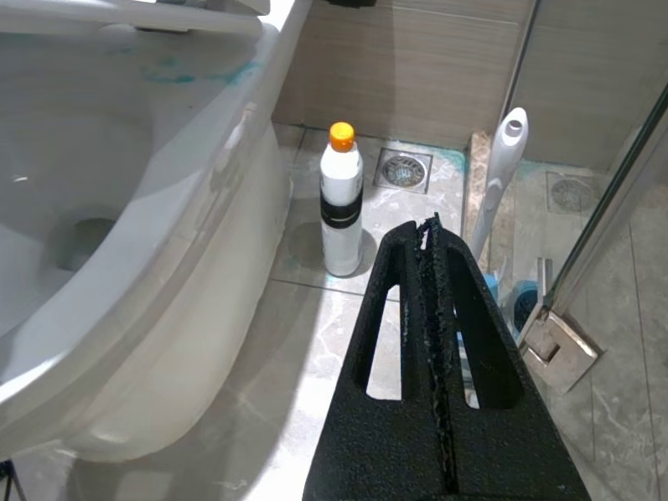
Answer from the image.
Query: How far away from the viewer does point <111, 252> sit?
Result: 430mm.
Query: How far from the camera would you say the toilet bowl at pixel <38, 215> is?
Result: 657mm.
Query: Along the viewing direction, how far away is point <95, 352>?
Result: 417mm.
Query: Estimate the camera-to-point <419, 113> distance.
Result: 1010mm.
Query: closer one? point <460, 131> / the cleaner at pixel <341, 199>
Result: The cleaner at pixel <341, 199>.
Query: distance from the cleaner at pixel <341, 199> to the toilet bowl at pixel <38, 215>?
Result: 366mm.
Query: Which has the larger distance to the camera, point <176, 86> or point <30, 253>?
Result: Point <30, 253>.
